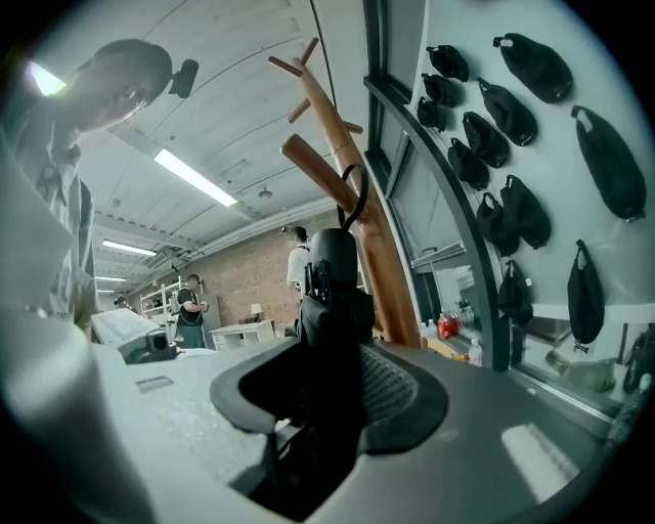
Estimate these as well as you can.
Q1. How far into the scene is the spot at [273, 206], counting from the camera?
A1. Around 282 cm.

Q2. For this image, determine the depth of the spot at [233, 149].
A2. 142 cm.

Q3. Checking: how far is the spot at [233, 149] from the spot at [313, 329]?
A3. Around 220 cm, point to point.

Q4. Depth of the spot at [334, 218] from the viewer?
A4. 279 cm.

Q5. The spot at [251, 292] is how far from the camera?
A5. Its depth is about 296 cm.

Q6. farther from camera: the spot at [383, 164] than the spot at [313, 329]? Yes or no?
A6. yes

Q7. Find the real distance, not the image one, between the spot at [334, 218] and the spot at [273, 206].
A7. Close to 120 cm.

